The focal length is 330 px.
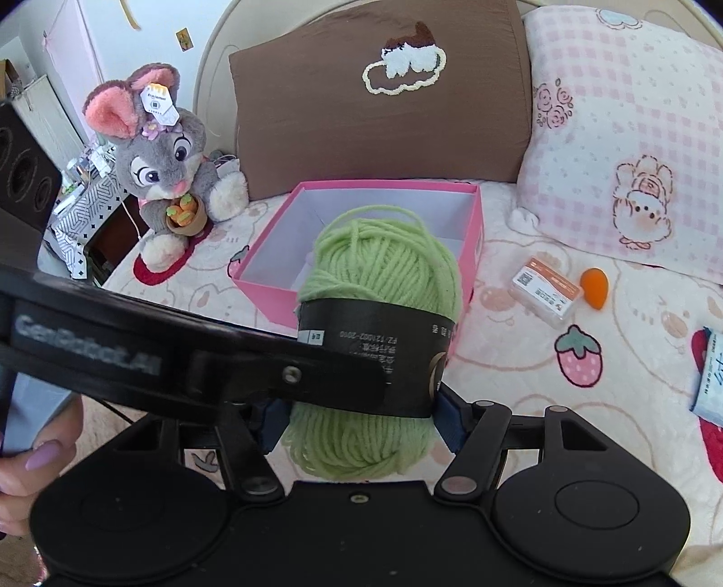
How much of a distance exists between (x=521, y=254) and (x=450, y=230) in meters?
0.108

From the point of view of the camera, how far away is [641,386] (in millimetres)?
277

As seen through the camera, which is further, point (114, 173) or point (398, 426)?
point (114, 173)

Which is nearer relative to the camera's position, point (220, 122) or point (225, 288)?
point (225, 288)

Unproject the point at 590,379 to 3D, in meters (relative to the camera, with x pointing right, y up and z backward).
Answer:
(0.264, -0.077, -0.310)

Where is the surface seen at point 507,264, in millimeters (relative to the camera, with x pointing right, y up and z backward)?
(207, 65, -429)

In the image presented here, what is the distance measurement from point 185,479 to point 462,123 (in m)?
0.544

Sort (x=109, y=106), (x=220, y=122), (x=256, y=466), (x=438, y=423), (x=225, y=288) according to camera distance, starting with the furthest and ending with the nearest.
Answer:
(x=220, y=122) → (x=225, y=288) → (x=109, y=106) → (x=438, y=423) → (x=256, y=466)

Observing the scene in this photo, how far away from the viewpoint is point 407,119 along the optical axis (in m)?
0.474

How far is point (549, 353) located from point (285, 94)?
0.637 metres

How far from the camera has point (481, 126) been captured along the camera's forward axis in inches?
17.12

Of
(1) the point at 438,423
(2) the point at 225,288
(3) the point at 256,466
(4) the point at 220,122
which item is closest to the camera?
(3) the point at 256,466

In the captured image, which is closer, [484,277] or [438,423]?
[438,423]

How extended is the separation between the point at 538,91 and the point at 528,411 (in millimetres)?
435

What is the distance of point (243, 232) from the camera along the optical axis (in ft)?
2.166

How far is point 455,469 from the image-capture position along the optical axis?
62 millimetres

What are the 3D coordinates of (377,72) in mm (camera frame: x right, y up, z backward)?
(32, 391, -447)

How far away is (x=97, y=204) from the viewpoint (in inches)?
37.51

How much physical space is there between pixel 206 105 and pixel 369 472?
1.156m

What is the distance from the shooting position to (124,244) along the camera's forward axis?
3.696ft

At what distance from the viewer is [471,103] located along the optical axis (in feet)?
1.359

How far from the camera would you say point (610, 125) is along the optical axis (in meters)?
0.299

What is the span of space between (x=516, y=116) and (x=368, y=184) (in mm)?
256
